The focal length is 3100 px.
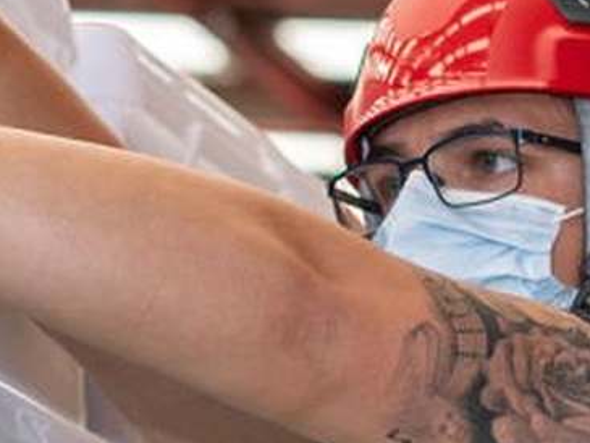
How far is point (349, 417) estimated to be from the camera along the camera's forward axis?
8.58 ft

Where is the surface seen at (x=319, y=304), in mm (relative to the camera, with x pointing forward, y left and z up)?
(2565, -20, -69)

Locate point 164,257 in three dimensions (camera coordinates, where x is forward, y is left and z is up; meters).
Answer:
(2.48, 0.10, -0.03)

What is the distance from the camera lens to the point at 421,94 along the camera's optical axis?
3305mm

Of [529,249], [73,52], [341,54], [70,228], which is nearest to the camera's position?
[70,228]

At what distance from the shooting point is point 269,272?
2.52 m

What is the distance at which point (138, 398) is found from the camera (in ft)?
11.3

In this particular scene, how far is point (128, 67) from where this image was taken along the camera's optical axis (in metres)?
3.84

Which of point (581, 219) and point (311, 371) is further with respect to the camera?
point (581, 219)

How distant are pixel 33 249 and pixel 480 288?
52 cm

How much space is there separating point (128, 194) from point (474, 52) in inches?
34.9

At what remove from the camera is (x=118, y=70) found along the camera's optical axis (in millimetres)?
3813

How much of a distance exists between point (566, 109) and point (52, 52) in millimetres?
725

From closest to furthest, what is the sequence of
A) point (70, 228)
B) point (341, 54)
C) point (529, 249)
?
point (70, 228), point (529, 249), point (341, 54)

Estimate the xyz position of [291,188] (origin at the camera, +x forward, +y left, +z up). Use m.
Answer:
(4.44, 0.00, 0.05)

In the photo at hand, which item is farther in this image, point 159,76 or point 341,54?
point 341,54

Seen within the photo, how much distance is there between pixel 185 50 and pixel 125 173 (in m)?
9.82

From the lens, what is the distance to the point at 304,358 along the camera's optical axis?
101 inches

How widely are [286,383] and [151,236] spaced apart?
18 centimetres

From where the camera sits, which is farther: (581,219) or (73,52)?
(73,52)

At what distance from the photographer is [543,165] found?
10.6 ft

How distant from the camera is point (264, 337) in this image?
2520 mm

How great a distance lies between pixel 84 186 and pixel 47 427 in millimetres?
717
